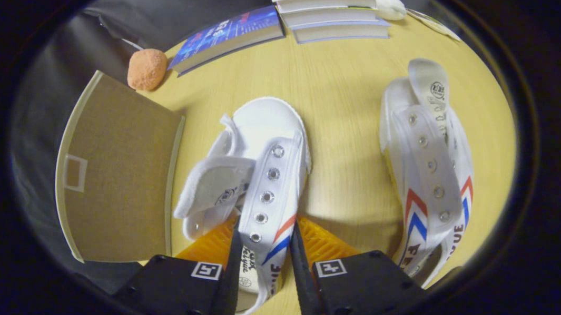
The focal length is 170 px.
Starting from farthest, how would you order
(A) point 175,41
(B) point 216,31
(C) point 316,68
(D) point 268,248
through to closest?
(A) point 175,41
(B) point 216,31
(C) point 316,68
(D) point 268,248

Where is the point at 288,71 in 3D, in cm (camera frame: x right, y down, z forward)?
(1.4, -13.8, 21.4)

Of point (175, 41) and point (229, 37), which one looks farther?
point (175, 41)

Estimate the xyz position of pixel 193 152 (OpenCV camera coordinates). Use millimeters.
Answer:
(-126, -8, 230)

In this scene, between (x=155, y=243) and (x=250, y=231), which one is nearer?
(x=250, y=231)

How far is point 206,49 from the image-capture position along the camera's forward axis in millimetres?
244

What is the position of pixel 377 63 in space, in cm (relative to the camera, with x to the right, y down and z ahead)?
(14.0, -15.0, 17.9)

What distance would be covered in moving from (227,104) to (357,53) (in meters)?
0.215

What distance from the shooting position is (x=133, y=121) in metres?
0.156

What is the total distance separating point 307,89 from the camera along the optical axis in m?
0.200

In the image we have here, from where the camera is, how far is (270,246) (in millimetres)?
109

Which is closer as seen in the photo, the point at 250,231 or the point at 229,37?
the point at 250,231

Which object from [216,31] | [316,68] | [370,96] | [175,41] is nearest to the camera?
[370,96]

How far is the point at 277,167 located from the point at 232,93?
0.171 meters

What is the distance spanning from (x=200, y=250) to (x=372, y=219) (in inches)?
6.04

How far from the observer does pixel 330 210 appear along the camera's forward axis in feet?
0.522

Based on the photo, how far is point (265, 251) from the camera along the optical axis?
10.8cm

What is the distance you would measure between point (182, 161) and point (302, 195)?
0.185 meters

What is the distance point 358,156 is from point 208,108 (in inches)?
8.78

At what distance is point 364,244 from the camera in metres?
0.139

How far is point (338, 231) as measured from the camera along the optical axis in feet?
0.496

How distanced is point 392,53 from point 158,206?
0.443 metres

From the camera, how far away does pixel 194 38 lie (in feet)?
0.968
